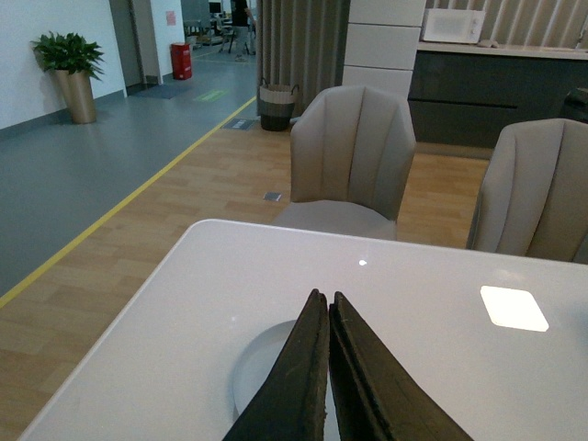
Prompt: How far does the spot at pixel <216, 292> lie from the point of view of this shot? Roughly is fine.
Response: 63 cm

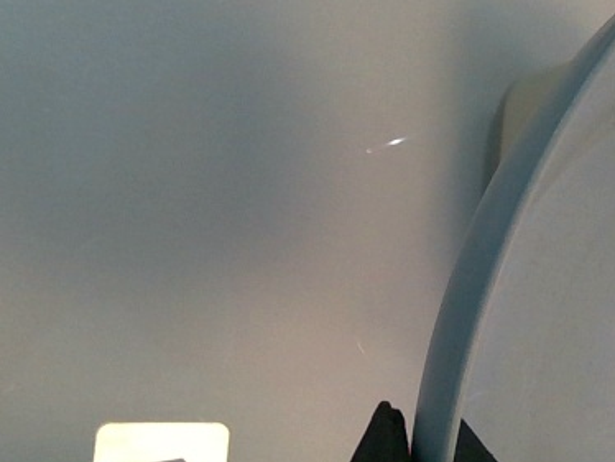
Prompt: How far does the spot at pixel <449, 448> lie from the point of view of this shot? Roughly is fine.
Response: 8 cm

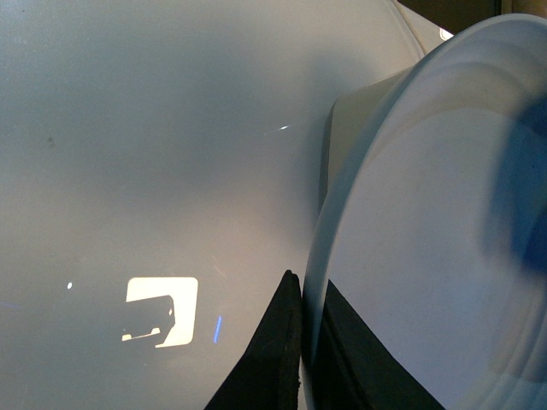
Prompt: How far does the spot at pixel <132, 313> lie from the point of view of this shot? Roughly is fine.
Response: 36 cm

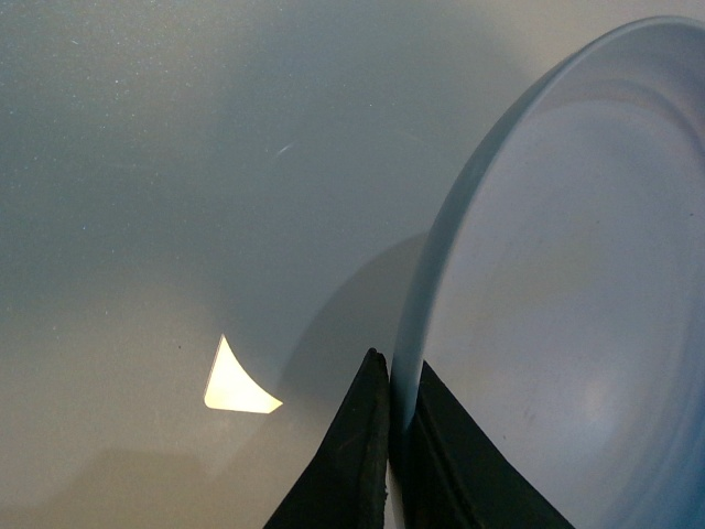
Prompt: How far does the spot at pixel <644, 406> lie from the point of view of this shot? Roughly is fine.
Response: 17 cm

